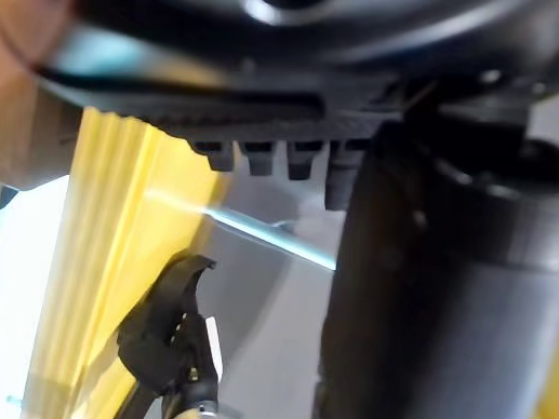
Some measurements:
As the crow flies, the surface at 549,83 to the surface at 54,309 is 335 mm.
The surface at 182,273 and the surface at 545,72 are 427 mm apart.
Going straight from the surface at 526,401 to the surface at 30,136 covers 540 mm.
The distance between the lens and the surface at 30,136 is 427 mm.
